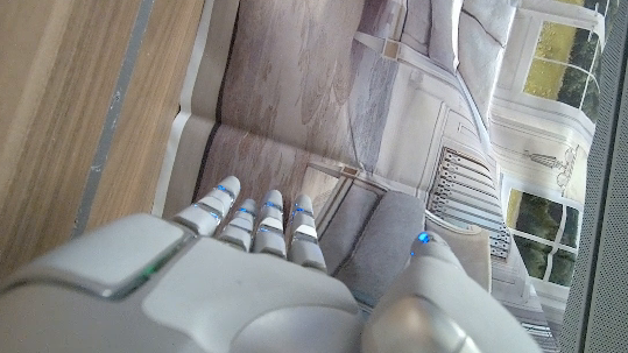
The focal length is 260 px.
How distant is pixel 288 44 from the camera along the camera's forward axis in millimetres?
373

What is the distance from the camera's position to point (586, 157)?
1.990 feet

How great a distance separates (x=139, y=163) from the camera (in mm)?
297

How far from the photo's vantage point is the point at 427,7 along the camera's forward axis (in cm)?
43.7

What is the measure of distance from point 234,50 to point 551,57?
67.1cm

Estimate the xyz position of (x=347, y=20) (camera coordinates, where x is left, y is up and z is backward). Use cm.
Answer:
(-4.9, 21.1, -39.2)

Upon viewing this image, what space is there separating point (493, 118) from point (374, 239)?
418mm

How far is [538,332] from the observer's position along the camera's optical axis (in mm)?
489

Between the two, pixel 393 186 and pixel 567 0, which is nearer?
pixel 393 186

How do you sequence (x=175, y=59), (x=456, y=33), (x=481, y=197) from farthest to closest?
(x=456, y=33), (x=481, y=197), (x=175, y=59)

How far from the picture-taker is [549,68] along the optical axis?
0.585 metres

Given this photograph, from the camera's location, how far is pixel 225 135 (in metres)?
0.372

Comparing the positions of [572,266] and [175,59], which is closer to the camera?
[175,59]

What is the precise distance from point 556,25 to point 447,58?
36.5 cm

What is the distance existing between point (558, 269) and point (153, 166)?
2.691 ft

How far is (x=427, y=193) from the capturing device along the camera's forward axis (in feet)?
1.369

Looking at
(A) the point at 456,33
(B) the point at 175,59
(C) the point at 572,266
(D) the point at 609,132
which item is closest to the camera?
(B) the point at 175,59

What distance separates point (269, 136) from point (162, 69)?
0.481 feet

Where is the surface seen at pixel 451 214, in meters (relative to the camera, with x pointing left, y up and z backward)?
(-0.229, -0.060, -0.430)

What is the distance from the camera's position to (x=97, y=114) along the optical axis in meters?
0.211

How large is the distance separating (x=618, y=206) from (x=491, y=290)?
41.96 inches

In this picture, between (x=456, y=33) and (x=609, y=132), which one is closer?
(x=456, y=33)

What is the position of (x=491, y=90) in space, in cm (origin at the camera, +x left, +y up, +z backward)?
(-38.6, 17.2, -57.9)
